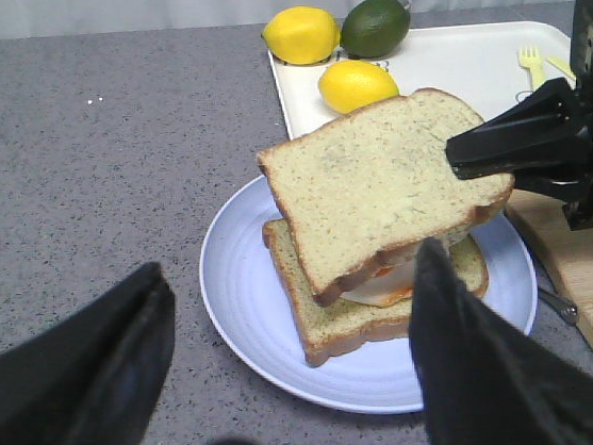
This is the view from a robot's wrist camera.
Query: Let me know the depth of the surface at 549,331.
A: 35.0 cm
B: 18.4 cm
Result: A
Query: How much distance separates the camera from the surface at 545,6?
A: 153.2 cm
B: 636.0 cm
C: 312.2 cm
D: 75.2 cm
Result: D
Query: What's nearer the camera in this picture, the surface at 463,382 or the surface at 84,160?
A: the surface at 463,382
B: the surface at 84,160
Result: A
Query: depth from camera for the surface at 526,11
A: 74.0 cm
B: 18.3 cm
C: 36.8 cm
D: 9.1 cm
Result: A
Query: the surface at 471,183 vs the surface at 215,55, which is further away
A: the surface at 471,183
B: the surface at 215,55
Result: B
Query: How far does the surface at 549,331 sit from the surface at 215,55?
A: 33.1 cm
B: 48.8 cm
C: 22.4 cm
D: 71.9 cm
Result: B
